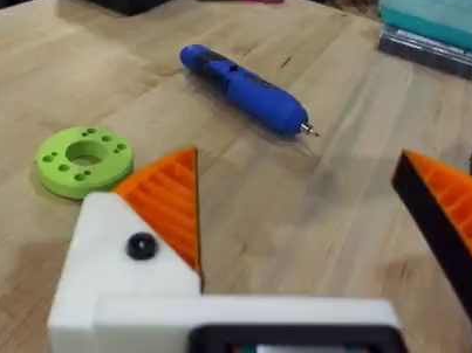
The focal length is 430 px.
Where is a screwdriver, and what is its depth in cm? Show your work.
Position in the image: (252, 94)
Endpoints: (239, 108), (259, 78)
Size in the image = √((259 − 239)² + (108 − 78)²) = 36 px
True size ≈ 4.3 cm
Distance from the camera = focal length × true size ÷ size in the image = 430 × 4.3 ÷ 36 = 51.4 cm
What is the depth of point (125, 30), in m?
0.676
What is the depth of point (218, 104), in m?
0.542
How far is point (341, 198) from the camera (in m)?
0.433
